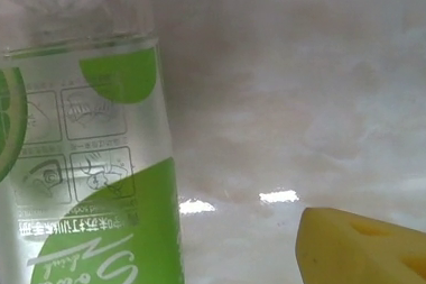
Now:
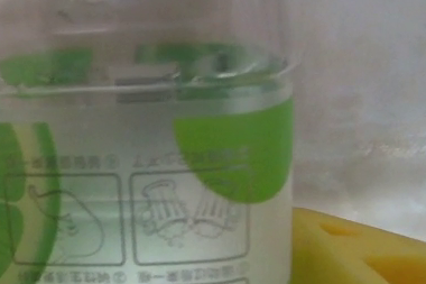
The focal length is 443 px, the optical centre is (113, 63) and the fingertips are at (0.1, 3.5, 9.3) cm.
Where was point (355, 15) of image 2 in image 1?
[237, 16]
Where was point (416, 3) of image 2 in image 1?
[277, 5]
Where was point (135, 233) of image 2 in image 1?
[66, 122]
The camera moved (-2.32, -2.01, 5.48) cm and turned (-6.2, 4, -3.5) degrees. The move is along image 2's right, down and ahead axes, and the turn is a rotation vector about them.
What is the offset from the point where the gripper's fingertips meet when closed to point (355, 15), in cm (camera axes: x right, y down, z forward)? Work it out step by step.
In image 1: (237, 16)
Lens distortion: small
With the camera's turn undone = (237, 16) rotated by (6.2, -4, 3.5) degrees = (210, -25)
Shift in x = 210 - 355 = -145 px
Pixels from centre = 210 - 113 = 97 px
Depth = (focal length * move right - pixels from centre * move ahead) / shift = (443 * (-2.32) - 97 * 5.48) / (-145) = (-1027.76 - 531.56) / (-145) = -1559.32 / (-145) = 10.8 cm
Right of the camera = (x - centre x) * depth / focal length = (355 - 113) * 10.8 / 443 = 5.9 cm
Down from the camera = (y - centre y) * depth / focal length = (15 - 63) * 10.8 / 443 = -1.2 cm
Offset = (right, down, depth) - fingertips = (5.9, -1.2, 10.8) - (0.1, 3.5, 9.3) = (5.8, -4.7, 1.5) cm
Would closing now pinch that exact spot? no
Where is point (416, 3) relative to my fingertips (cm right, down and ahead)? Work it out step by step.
In image 1: (277, 5)
Lens distortion: small
With the camera's turn undone = (277, 5) rotated by (6.2, -4, 3.5) degrees = (250, -33)
Shift in x = 250 - 416 = -166 px
Pixels from centre = 250 - 113 = 137 px
Depth = (focal length * move right - pixels from centre * move ahead) / shift = (443 * (-2.32) - 137 * 5.48) / (-166) = (-1027.76 - 750.76) / (-166) = -1778.52 / (-166) = 10.7 cm
Right of the camera = (x - centre x) * depth / focal length = (416 - 113) * 10.7 / 443 = 7.3 cm
Down from the camera = (y - centre y) * depth / focal length = (3 - 63) * 10.7 / 443 = -1.4 cm
Offset = (right, down, depth) - fingertips = (7.3, -1.4, 10.7) - (0.1, 3.5, 9.3) = (7.2, -4.9, 1.4) cm
Would closing now pinch that exact spot? no
